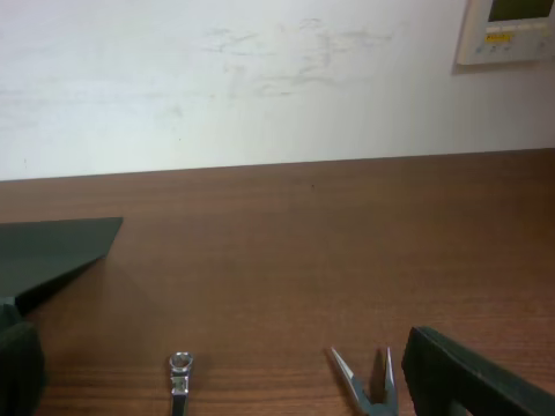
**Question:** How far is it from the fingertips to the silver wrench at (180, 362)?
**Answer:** Around 220 mm to the silver wrench at (180, 362).

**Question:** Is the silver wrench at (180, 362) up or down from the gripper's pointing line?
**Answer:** Move down.

